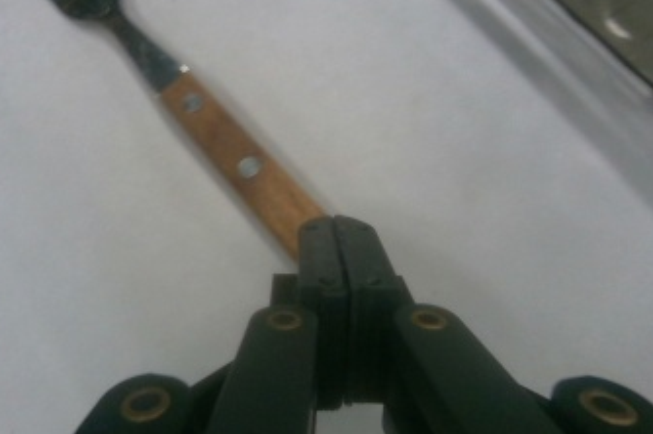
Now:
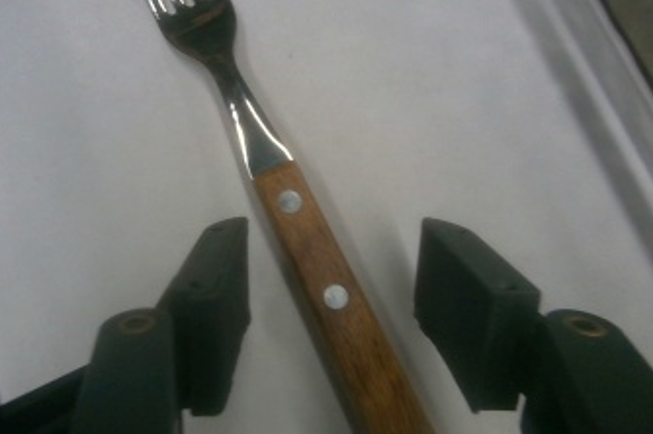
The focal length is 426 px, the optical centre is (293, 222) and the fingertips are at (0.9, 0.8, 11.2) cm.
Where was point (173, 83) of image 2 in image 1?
[79, 49]
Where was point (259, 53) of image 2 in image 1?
[145, 2]
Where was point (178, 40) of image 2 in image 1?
[74, 7]
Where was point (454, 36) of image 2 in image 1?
out of view
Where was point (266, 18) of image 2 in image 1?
out of view
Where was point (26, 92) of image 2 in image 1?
out of view
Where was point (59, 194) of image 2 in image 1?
[3, 165]
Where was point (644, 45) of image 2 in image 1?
out of view
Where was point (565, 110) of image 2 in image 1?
out of view
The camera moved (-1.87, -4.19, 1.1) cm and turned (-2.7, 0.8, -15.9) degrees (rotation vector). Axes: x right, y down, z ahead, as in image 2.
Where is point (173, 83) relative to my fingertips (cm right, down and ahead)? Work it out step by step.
Same point in image 1: (79, 49)
Lens distortion: small
Without the rotation = (79, 49) rotated by (2.7, -0.8, 15.9) degrees = (127, -31)
Disparity in y = -31 − 83 = -114 px
Pixels from centre = -31 − 222 = -253 px
Depth = (focal length × move down − pixels from centre × move ahead) / disparity = (426 × (-4.19) − (-253) × 1.1) / (-114) = (-1784.94 − (-278.3)) / (-114) = -1506.64 / (-114) = 13.2 cm
Right of the camera = (x − centre x) × depth / focal length = (173 − 293) × 13.2 / 426 = -3.7 cm
Down from the camera = (y − centre y) × depth / focal length = (83 − 222) × 13.2 / 426 = -4.3 cm
From the fingertips = (right, down, depth) − fingertips = (-3.7, -4.3, 13.2) − (0.9, 0.8, 11.2) = (-4.6, -5.1, 2.0) cm
Would the fingertips close on that exact spot? no
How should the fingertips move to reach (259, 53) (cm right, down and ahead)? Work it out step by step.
Same point in image 1: (145, 2)
Lens distortion: small
Without the rotation = (145, 2) rotated by (2.7, -0.8, 15.9) degrees = (205, -59)
Disparity in y = -59 − 53 = -112 px
Pixels from centre = -59 − 222 = -281 px
Depth = (focal length × move down − pixels from centre × move ahead) / disparity = (426 × (-4.19) − (-281) × 1.1) / (-112) = (-1784.94 − (-309.1)) / (-112) = -1475.84 / (-112) = 13.2 cm
Right of the camera = (x − centre x) × depth / focal length = (259 − 293) × 13.2 / 426 = -1.1 cm
Down from the camera = (y − centre y) × depth / focal length = (53 − 222) × 13.2 / 426 = -5.2 cm
From the fingertips = (right, down, depth) − fingertips = (-1.1, -5.2, 13.2) − (0.9, 0.8, 11.2) = (-2.0, -6.0, 2.0) cm
Would the fingertips close on that exact spot? no
